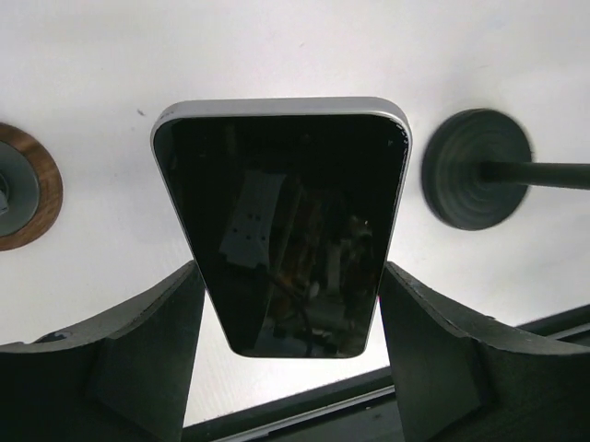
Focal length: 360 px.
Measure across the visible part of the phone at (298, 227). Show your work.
Real span ~ 6.8 cm
Edge pixels: (183, 227), (392, 227)
Span in pixels = 392 - 183 = 209 px
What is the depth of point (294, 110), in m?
0.090
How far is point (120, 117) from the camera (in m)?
0.270
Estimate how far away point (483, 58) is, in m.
0.326
